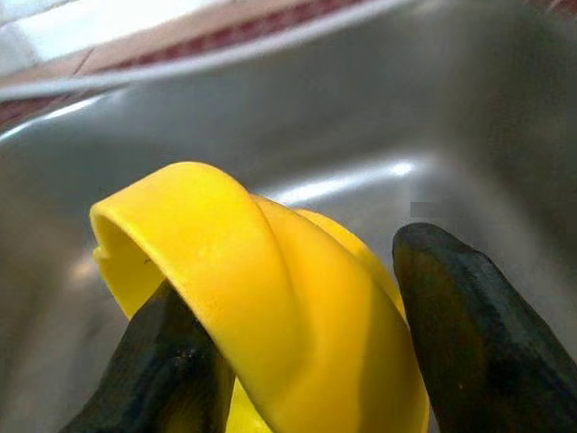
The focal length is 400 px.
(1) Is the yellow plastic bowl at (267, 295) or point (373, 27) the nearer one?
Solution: The yellow plastic bowl at (267, 295).
